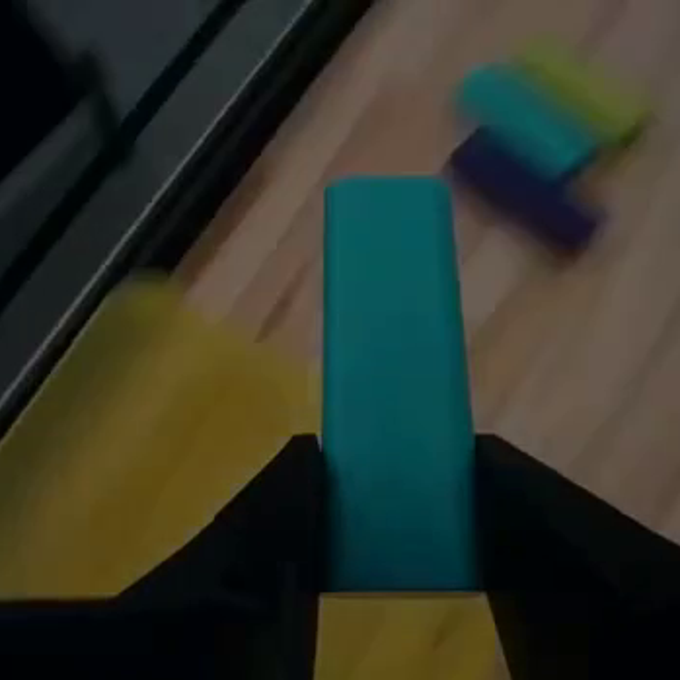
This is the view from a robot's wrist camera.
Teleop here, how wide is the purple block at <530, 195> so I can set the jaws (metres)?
~0.023 m
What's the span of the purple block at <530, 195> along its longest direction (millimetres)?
~73 mm
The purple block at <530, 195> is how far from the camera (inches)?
~11.0 in
